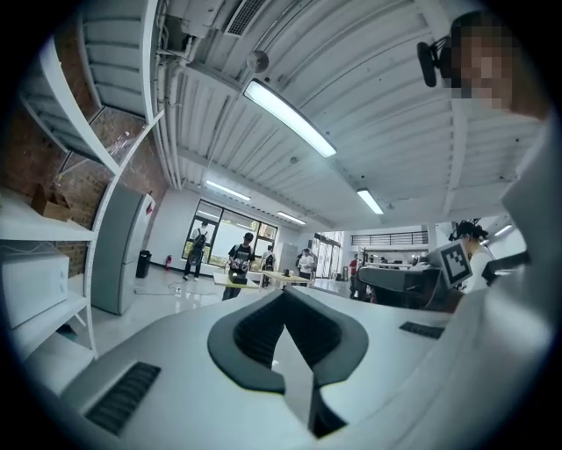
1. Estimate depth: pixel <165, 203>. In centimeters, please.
The depth is 336.5 cm.
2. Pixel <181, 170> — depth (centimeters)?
Roughly 314.7 cm.
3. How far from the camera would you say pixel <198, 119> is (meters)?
Looks like 1.571 m.
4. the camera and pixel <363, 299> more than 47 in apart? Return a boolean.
true
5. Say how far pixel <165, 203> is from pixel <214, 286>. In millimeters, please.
The distance is about 2992 mm.
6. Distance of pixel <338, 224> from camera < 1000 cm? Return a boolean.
true
